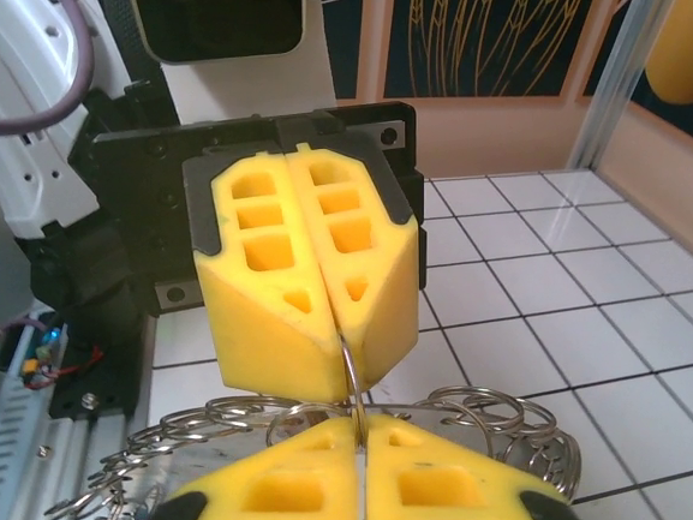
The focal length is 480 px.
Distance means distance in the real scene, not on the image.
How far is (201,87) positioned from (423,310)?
1.392 feet

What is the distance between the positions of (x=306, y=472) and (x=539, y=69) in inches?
32.30

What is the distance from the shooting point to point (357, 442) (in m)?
0.079

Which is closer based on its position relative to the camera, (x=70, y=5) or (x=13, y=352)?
(x=70, y=5)

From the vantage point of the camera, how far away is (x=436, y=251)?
619mm

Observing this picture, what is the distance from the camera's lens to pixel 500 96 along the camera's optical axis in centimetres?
76.4

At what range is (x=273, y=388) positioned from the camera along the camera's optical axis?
101mm

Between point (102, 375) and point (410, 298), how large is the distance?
0.415 metres

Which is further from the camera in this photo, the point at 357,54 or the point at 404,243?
the point at 357,54

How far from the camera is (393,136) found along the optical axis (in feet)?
0.543

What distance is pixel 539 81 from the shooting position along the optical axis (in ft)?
2.506

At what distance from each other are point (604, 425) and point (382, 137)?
403 mm

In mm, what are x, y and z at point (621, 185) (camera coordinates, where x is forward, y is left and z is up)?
(809, -474, 128)

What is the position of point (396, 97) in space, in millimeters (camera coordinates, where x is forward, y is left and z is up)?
(727, -77, 247)

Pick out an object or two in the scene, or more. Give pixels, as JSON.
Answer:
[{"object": "keyring", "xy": [181, 429]}]

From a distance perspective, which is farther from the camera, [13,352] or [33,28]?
[13,352]

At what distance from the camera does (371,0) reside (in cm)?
63.5

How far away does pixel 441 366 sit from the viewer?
18.70 inches
